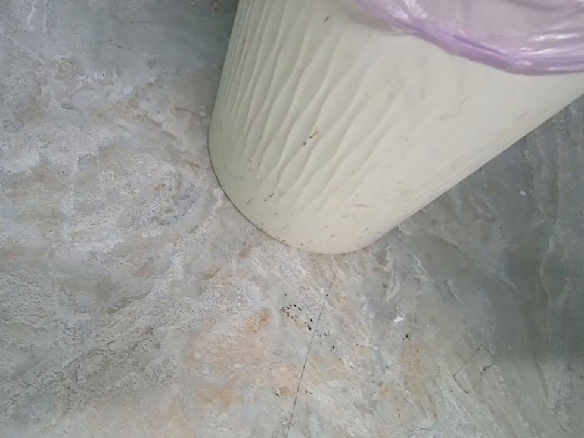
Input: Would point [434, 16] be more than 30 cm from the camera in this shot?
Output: no
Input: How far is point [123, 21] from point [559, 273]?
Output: 56.0 cm
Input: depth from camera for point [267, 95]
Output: 30.1 cm
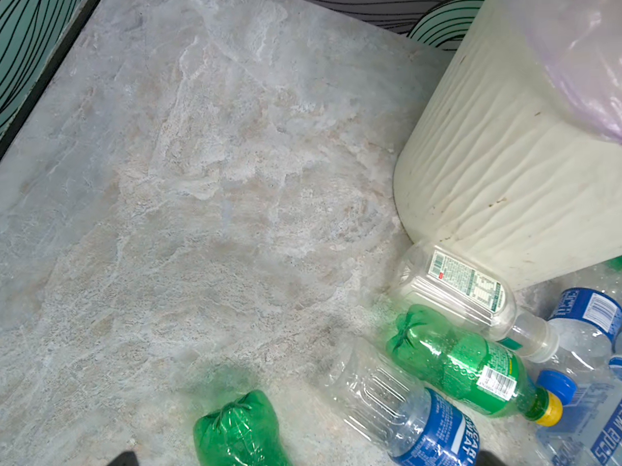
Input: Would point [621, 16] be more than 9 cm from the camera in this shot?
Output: yes
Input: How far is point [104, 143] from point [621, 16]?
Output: 40.8 cm
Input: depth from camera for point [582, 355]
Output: 32.9 cm
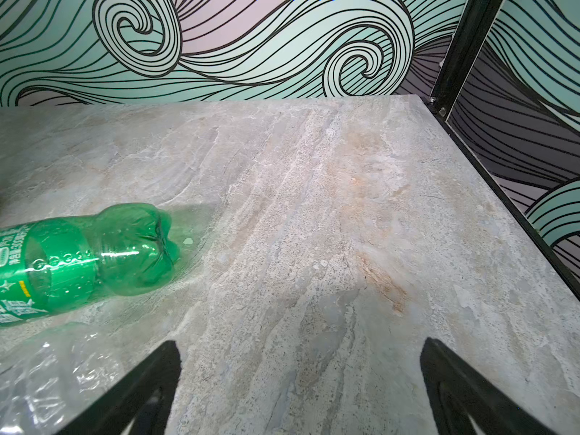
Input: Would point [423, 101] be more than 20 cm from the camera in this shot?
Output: yes
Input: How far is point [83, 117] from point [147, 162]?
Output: 15.6 cm
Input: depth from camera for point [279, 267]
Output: 20.6 cm
